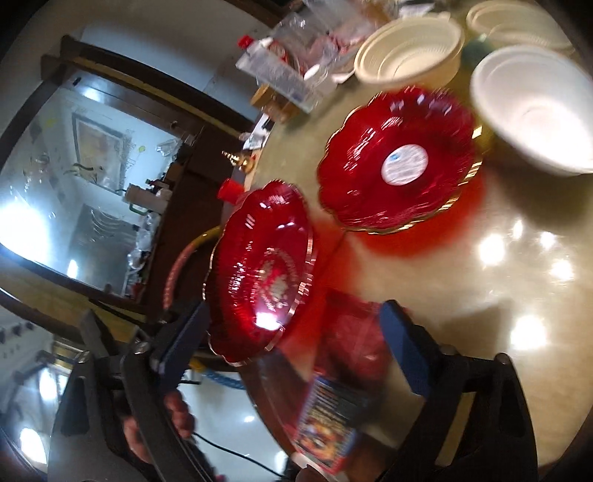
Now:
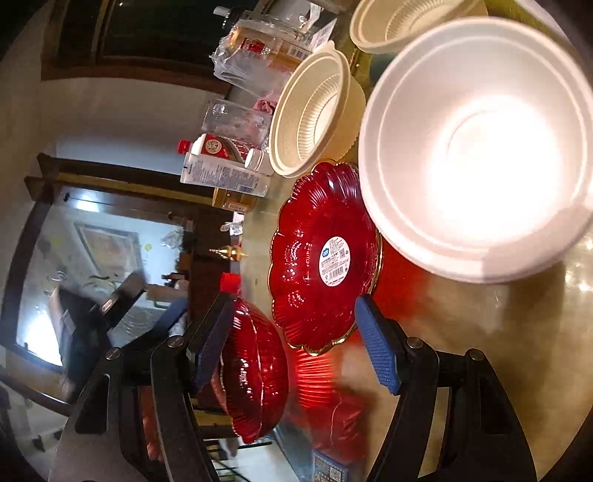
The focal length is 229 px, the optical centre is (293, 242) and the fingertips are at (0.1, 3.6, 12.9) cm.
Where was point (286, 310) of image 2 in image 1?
[334, 197]
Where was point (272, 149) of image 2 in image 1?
[356, 63]
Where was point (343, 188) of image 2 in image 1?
[436, 107]
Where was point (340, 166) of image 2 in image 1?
[437, 90]
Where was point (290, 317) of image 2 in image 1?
[337, 203]
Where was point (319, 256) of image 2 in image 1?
[387, 158]
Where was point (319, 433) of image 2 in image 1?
[330, 358]
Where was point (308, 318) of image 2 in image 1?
[358, 207]
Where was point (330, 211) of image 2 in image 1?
[411, 123]
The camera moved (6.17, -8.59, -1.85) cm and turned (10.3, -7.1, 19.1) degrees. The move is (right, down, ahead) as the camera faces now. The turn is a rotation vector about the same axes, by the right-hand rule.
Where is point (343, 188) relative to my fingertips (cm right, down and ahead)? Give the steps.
In image 1: (436, 107)
Lens distortion: too large to triangulate
Depth by eye: about 16.8 cm
Right of the camera: about 3.8 cm
Down from the camera: about -4.1 cm
Offset = (right, down, depth) - fingertips = (3.8, -4.1, 16.8) - (0.1, 3.6, 12.9) = (3.7, -7.7, 3.9) cm
Would the fingertips close on that exact spot? no
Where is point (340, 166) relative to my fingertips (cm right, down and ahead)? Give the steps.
In image 1: (437, 90)
Lens distortion: too large to triangulate
Depth by eye: about 16.2 cm
Right of the camera: about 3.5 cm
Down from the camera: about -5.7 cm
Offset = (right, down, depth) - fingertips = (3.5, -5.7, 16.2) - (0.1, 3.6, 12.9) = (3.4, -9.3, 3.3) cm
Would the fingertips close on that exact spot? no
